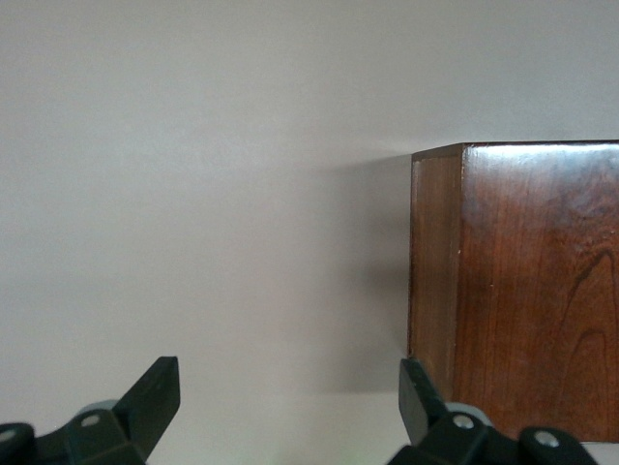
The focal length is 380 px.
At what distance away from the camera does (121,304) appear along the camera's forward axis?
2.099 ft

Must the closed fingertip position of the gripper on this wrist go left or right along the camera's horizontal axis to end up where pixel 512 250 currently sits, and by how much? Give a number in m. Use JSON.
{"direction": "right", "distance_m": 0.223}

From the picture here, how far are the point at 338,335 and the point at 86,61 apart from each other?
596 millimetres

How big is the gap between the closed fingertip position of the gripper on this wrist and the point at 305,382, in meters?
0.530

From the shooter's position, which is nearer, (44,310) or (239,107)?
(239,107)

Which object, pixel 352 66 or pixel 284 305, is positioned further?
pixel 284 305

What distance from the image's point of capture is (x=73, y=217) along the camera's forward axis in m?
0.617

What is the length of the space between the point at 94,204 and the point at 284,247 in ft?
1.056

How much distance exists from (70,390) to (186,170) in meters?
0.453

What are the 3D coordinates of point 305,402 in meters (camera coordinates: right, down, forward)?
(-0.013, 0.294, 0.664)

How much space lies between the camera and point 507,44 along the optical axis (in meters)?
0.564

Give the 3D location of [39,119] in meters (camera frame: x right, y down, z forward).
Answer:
(-0.436, -0.186, 0.592)

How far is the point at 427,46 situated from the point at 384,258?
1.097ft

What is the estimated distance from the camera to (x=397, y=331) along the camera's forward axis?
0.639m

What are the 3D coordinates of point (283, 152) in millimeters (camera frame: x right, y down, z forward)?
(-45, -133, 595)

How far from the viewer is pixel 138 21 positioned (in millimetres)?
567

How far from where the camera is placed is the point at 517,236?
1.297ft

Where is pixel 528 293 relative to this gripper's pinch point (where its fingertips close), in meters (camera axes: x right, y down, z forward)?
(0.246, -0.001, 0.241)

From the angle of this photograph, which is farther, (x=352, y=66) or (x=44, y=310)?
(x=44, y=310)

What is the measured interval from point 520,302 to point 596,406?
158 mm

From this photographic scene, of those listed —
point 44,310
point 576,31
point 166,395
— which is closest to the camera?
point 166,395

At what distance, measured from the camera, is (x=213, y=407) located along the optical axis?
26.32 inches

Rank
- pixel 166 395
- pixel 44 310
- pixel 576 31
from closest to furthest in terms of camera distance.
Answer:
pixel 166 395 < pixel 576 31 < pixel 44 310

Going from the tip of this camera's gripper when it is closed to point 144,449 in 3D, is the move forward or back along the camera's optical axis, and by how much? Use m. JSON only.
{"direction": "back", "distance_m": 0.079}

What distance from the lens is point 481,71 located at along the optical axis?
57.1 cm

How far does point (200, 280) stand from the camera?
0.631 m

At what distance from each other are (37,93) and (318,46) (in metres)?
0.448
